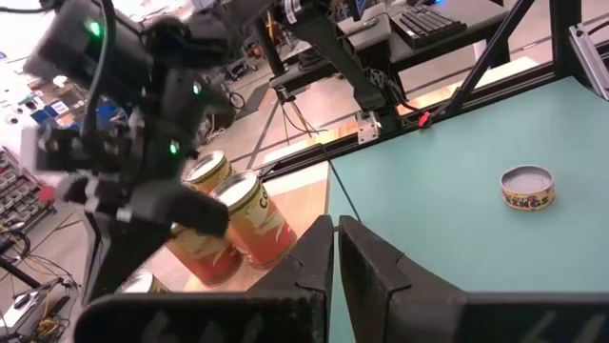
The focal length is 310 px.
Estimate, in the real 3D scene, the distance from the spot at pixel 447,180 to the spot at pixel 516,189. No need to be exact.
5 in
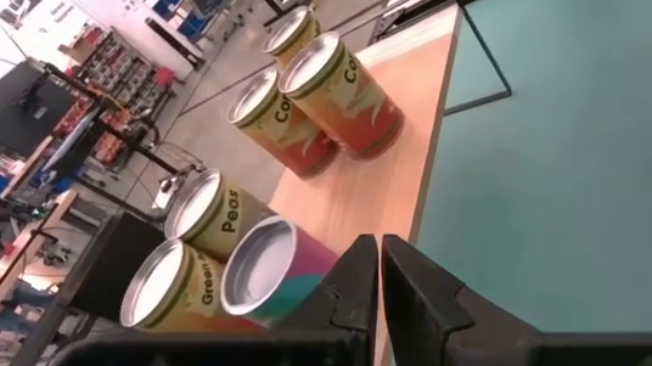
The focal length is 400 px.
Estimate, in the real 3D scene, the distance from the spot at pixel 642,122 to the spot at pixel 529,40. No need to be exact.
8 in
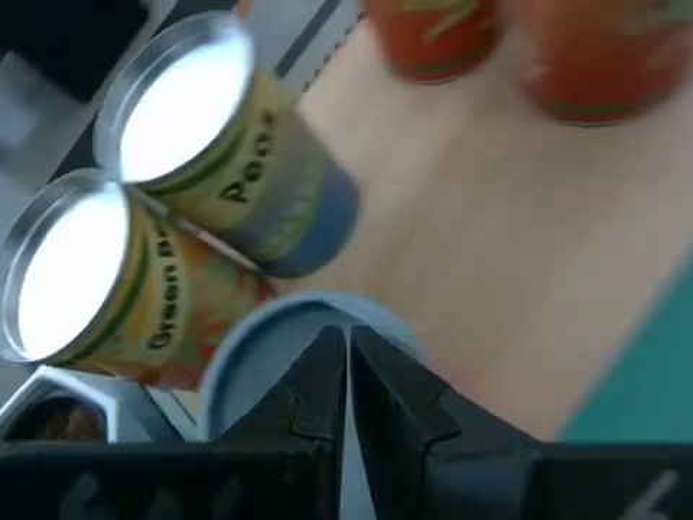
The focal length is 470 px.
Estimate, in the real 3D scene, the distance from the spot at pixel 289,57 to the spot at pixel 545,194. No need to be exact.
69 in
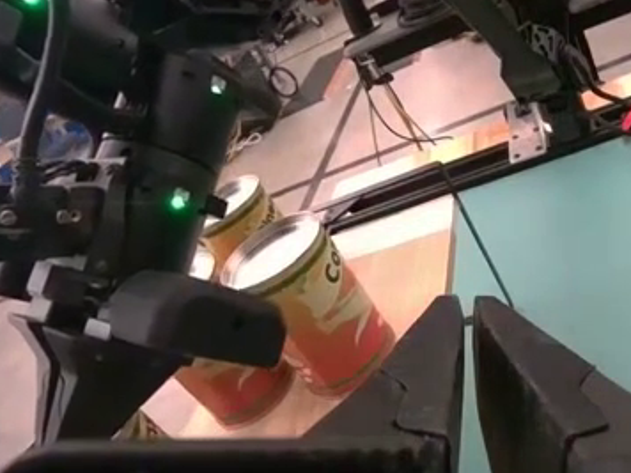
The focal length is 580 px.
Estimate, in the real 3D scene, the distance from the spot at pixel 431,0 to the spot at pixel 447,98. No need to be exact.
93 in
